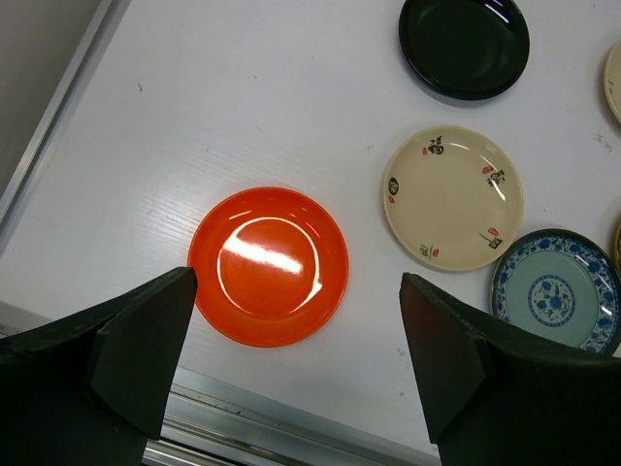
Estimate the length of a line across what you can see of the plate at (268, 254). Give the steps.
True size ≈ 15.0 cm
Edge pixels: (253, 188), (285, 344)
Size in the image = √((285 − 253)² + (344 − 188)²) = 159 px
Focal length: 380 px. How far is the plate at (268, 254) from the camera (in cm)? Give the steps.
Depth = focal length × true size / size in the image = 380 × 15.0 / 159 = 35.8 cm
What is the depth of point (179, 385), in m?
0.353
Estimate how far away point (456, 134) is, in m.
0.408
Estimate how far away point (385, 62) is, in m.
0.415
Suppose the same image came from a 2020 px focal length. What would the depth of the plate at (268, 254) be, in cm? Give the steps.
Depth = focal length × true size / size in the image = 2020 × 15.0 / 159 = 190.6 cm
